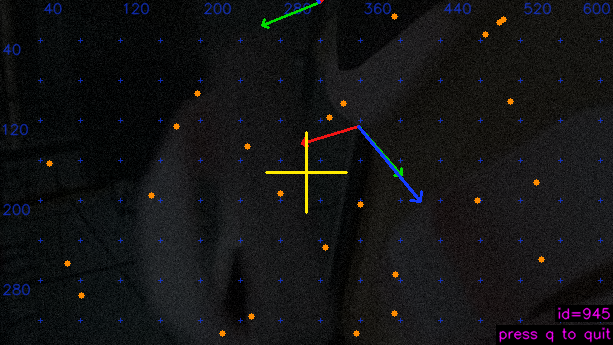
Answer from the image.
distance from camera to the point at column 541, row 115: 0.32 m.
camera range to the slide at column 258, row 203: 0.14 m.
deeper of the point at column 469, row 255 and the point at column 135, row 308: The point at column 135, row 308.
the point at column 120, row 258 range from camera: 3.79 m.
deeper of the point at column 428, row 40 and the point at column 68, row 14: The point at column 68, row 14.
